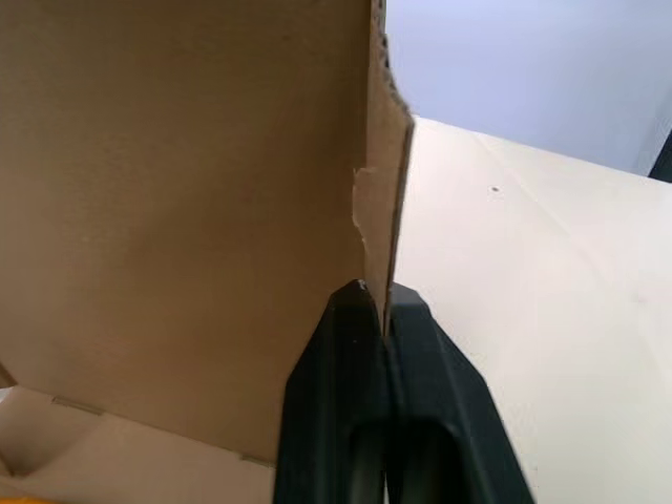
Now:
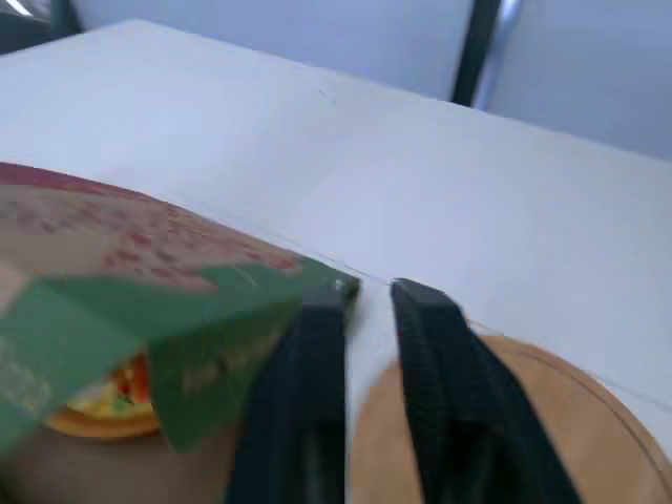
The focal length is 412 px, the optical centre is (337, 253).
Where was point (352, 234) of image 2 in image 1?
out of view
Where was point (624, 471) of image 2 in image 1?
out of view
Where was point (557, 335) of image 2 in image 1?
out of view
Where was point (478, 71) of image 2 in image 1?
out of view
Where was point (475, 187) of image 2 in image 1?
out of view
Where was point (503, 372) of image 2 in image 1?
on the gripper
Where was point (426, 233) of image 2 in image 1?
out of view
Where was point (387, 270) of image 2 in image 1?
out of view
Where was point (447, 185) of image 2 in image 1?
out of view
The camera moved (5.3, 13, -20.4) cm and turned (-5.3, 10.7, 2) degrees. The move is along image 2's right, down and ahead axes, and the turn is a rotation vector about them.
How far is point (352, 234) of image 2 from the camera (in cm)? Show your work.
In image 1: out of view, so can't triangulate
Depth ≈ 40.4 cm
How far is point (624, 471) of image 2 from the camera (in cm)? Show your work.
In image 1: out of view, so can't triangulate
Depth ≈ 25.6 cm
